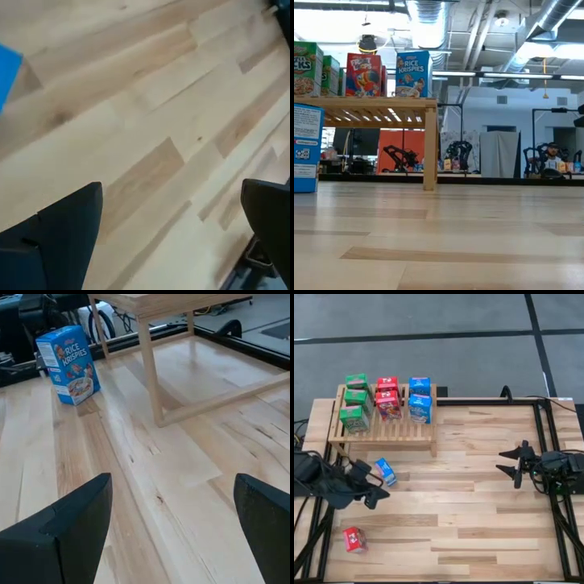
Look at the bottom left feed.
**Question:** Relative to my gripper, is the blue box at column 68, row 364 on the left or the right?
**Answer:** left

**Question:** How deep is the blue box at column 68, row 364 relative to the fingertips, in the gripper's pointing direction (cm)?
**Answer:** 37.6

